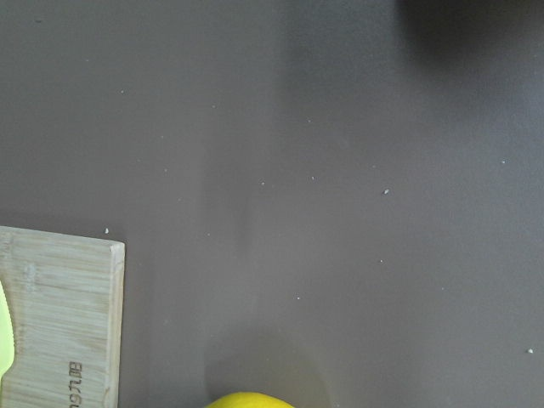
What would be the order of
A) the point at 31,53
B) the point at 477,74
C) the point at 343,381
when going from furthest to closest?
the point at 31,53 > the point at 343,381 > the point at 477,74

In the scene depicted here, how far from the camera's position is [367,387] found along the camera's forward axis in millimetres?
254

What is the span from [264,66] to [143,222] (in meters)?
0.136

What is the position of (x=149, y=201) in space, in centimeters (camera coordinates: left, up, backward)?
(8.7, 0.1, -27.6)

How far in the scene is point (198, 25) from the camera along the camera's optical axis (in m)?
0.263

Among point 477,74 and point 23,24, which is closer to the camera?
point 477,74

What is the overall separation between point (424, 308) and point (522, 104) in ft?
0.441

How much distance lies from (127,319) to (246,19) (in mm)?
223

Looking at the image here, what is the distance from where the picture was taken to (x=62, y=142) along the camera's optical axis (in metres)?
0.287

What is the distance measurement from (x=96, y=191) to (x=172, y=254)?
0.238 feet

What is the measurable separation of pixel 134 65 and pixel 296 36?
0.114 meters

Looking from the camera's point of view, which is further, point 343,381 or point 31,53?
point 31,53

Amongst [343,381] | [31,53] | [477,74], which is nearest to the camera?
[477,74]

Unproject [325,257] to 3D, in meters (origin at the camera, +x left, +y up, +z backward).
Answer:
(-0.034, -0.035, -0.255)

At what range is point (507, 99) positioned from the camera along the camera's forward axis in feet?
0.755

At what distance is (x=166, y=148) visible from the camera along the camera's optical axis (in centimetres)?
27.2

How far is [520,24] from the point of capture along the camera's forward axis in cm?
22.7

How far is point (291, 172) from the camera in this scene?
0.256 m

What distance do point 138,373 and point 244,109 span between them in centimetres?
20.3

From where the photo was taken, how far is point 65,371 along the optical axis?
0.904 ft

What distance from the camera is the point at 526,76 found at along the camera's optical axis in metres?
0.227

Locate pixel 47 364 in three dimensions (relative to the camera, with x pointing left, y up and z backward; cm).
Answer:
(16.0, -11.5, -27.8)

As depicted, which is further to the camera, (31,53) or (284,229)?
(31,53)
